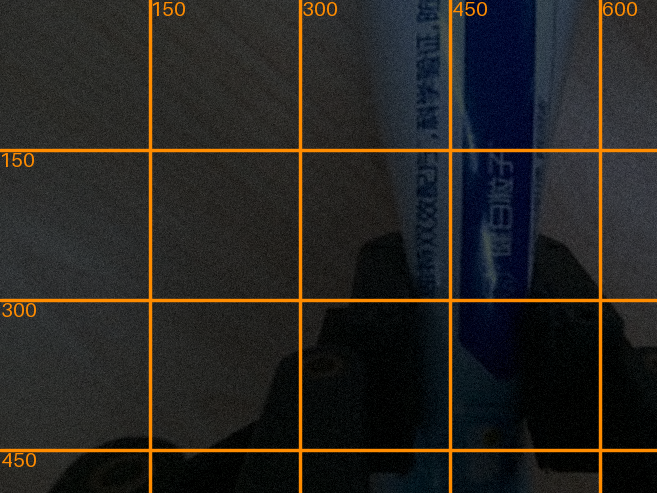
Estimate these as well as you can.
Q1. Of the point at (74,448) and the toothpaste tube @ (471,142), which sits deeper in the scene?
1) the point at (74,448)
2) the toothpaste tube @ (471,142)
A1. 1) the point at (74,448)

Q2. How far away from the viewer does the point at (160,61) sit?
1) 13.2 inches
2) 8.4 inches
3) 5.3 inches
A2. 3) 5.3 inches

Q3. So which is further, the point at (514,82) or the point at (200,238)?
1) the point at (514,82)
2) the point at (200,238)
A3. 2) the point at (200,238)

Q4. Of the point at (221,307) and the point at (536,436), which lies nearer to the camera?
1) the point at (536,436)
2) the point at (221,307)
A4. 1) the point at (536,436)

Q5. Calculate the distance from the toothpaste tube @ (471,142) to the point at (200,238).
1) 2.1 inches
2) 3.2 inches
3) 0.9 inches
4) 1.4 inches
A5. 2) 3.2 inches

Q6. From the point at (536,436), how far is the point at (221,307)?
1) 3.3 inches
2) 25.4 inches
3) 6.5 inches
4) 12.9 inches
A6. 1) 3.3 inches

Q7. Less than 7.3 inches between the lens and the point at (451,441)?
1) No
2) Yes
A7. 2) Yes

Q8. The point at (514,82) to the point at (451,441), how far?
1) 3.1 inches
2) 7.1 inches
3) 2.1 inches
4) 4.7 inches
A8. 3) 2.1 inches

